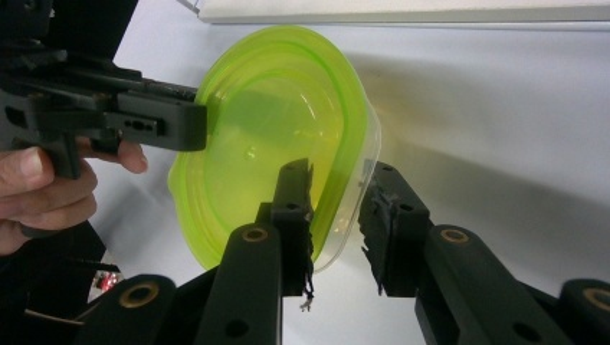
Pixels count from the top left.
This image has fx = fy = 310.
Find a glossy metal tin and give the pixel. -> There isn't a glossy metal tin in this view.
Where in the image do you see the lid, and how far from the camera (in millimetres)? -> column 266, row 122, 137 millimeters
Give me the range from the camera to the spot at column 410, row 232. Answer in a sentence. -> It's roughly 75 millimeters from the lens.
